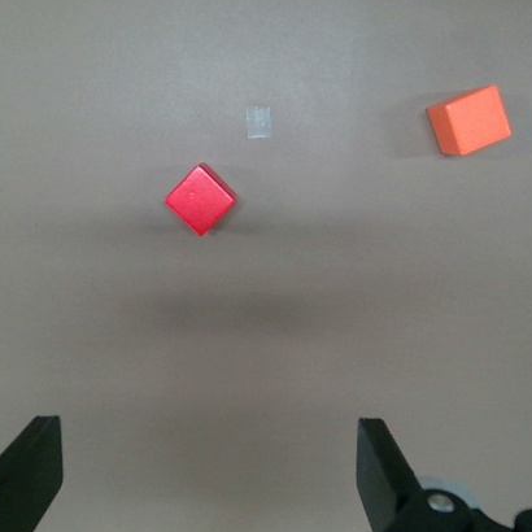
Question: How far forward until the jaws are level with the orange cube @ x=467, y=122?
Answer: ~30.5 cm

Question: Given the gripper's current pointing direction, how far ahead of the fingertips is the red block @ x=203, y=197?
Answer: ~31.1 cm

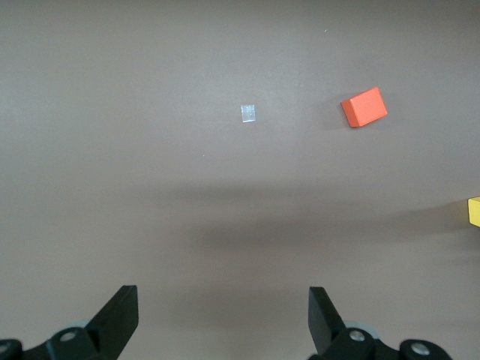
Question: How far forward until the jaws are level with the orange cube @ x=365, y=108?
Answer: ~32.7 cm

